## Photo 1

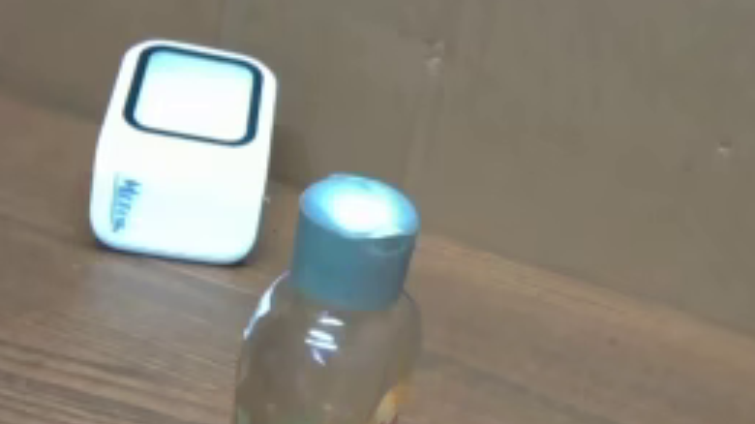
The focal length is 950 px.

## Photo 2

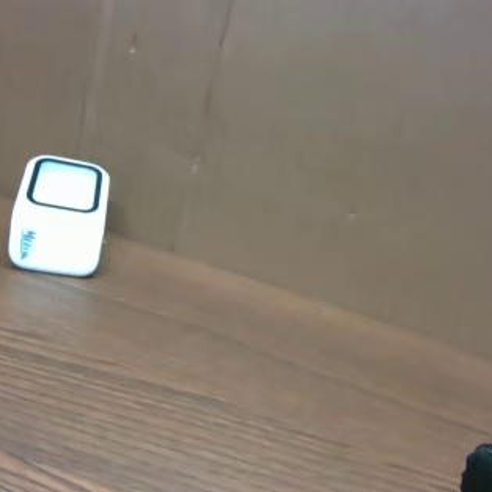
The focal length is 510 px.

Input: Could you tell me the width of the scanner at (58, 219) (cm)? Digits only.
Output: 8.9
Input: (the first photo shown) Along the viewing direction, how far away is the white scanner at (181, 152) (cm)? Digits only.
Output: 50.6
